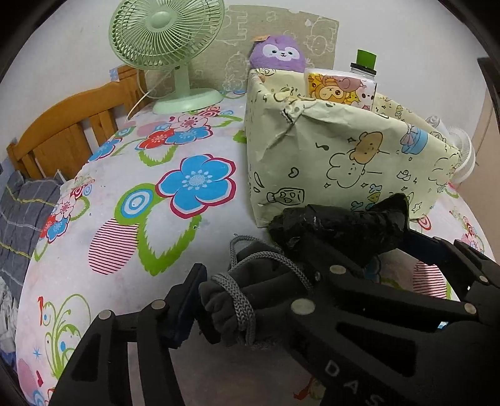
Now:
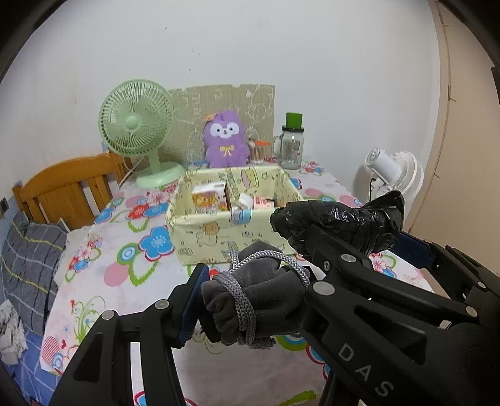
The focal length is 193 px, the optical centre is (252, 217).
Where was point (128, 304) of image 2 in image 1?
hidden
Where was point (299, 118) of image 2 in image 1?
[373, 59]
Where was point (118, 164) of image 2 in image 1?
[130, 93]
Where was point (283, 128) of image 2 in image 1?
[353, 65]
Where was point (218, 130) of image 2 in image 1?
[273, 51]
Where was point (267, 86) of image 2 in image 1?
[330, 20]
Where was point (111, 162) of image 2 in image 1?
[121, 91]
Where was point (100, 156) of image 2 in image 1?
[108, 86]
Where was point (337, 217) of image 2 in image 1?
moved
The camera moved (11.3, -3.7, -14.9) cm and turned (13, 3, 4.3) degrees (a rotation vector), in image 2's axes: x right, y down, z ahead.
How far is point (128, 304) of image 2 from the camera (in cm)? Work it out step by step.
Same point in image 1: hidden, so can't triangulate
Depth by eye: about 22.8 cm
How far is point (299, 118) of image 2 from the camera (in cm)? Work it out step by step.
Same point in image 1: (373, 59)
Lens distortion: too large to triangulate
Depth by eye: about 53.6 cm
